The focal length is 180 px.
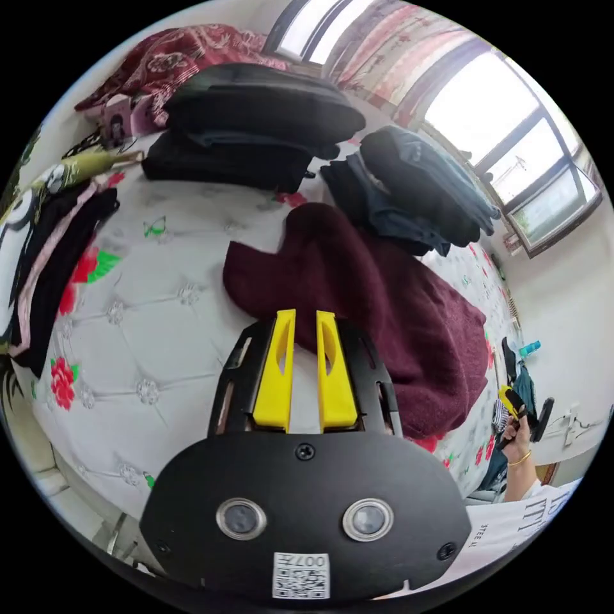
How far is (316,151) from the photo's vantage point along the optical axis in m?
0.270

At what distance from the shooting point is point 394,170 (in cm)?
23.7

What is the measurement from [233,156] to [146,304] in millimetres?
290

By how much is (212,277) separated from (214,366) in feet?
0.369

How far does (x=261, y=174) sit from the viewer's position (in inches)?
10.99

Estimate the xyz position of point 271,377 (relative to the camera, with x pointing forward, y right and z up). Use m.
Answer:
(0.076, -0.016, -0.029)

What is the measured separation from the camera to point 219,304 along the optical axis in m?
0.207

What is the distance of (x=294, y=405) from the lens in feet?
0.644

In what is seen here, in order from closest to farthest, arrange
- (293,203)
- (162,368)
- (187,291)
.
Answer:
(162,368) < (187,291) < (293,203)

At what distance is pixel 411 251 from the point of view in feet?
1.257

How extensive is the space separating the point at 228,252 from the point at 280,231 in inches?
4.20

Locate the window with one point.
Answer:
[512, 140]

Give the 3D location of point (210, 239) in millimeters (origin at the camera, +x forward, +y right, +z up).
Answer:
(232, -145, 107)

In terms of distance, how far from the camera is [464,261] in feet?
2.011

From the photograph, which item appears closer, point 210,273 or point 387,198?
point 210,273

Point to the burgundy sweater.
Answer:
[378, 301]

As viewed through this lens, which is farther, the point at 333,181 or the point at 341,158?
the point at 341,158

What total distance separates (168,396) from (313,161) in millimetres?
624

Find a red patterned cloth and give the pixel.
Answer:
(173,57)

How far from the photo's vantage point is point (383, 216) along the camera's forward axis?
288 mm
